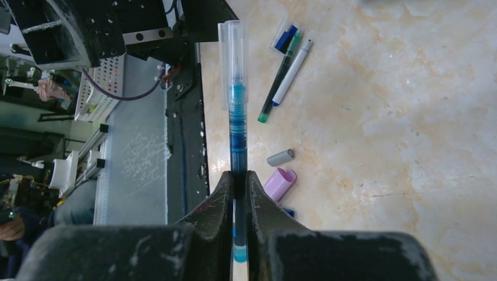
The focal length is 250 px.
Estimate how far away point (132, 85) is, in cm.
72.3
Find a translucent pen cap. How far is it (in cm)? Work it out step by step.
Location: (230, 29)
Edges: (231, 20), (236, 103)
Apparent size = sqrt((236 - 231)**2 + (103 - 20)**2) = 83 px
Physical size ~ 4.1 cm
Distance = focal length * physical size / apparent size = 250 * 4.1 / 83 = 12.3 cm
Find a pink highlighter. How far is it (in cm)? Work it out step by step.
Location: (283, 178)
Edges: (271, 175), (287, 189)
Apparent size = sqrt((287 - 271)**2 + (189 - 175)**2) = 21 px
Physical size ~ 2.2 cm
Distance = focal length * physical size / apparent size = 250 * 2.2 / 21 = 26.2 cm
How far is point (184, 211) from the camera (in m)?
0.41
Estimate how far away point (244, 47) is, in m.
0.13
